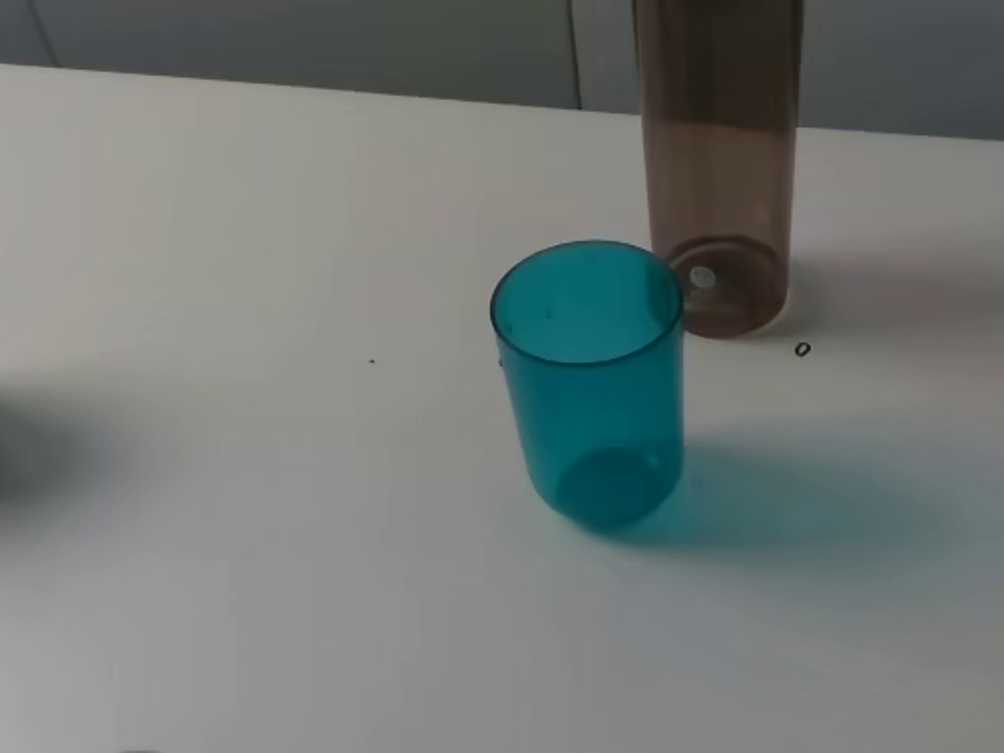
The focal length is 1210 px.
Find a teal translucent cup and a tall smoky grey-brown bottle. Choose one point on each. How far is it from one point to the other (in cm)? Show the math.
Teal translucent cup: pixel (584, 317), depth ≈ 44.1 cm
Tall smoky grey-brown bottle: pixel (718, 58), depth ≈ 42.5 cm
Difference in the image plane ≈ 9.9 cm
Depth difference = 44.1 - 42.5 = 1.6 cm
Straight-line distance = √(difference in the image plane² + depth difference²) = √(9.9² + 1.6²) = 10.0 cm
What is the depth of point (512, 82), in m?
0.804
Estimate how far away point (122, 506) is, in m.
0.496
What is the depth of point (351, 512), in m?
0.484
